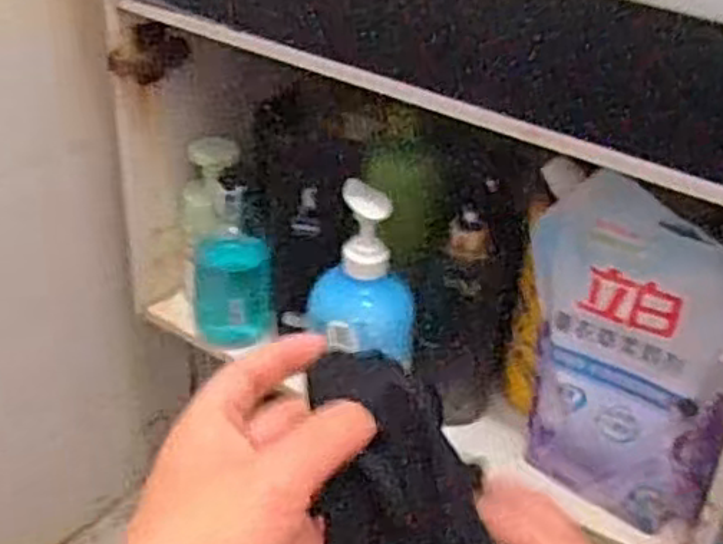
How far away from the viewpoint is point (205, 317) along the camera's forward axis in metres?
0.848

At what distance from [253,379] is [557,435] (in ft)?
1.322

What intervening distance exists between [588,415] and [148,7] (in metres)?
0.459

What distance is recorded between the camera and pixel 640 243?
2.012 feet

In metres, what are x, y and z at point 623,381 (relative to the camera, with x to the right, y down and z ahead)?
(0.192, 0.080, 0.642)

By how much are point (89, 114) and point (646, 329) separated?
22.01 inches

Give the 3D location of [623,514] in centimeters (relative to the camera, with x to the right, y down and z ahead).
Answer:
(20.1, 18.6, 67.1)

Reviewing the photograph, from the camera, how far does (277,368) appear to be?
351 mm

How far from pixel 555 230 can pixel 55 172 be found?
0.488 m

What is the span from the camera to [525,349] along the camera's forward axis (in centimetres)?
74.1

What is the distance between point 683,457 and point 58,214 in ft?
2.021

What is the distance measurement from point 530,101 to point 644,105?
0.084 m

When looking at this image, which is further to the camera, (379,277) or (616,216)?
(379,277)

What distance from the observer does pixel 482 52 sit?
0.590 metres

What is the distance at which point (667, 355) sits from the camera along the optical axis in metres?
0.618

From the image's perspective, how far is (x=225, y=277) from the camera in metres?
0.834

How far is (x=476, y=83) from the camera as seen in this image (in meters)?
0.601

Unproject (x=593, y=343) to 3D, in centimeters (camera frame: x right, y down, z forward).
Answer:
(17.3, 5.4, 65.6)

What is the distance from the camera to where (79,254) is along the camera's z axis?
92.9cm
